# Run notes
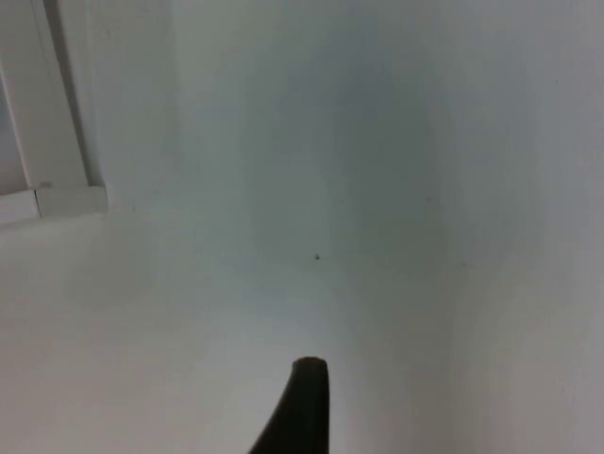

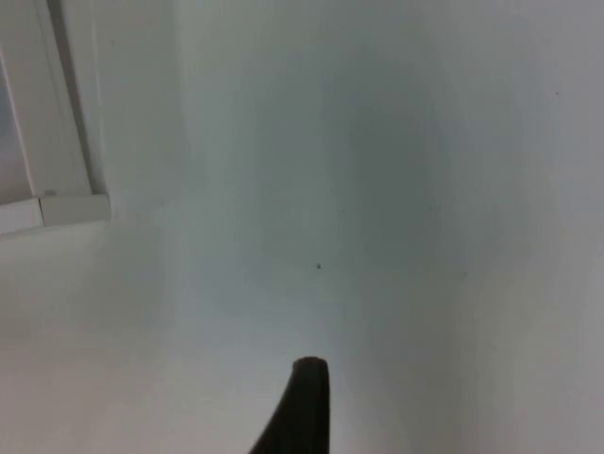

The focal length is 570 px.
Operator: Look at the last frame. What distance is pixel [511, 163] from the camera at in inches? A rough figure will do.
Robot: The estimated depth of pixel [511, 163] from the camera is 12in.
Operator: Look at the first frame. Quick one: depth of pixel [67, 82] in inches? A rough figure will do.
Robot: Pixel [67, 82] lies at roughly 12in from the camera.
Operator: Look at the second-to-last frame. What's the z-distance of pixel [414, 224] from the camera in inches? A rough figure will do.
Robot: The depth of pixel [414, 224] is 12in.
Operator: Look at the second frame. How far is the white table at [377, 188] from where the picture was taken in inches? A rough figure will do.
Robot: From the look of it, the white table at [377, 188] is 12in from the camera.
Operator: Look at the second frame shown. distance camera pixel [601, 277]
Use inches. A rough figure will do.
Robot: The depth at pixel [601, 277] is 12in.
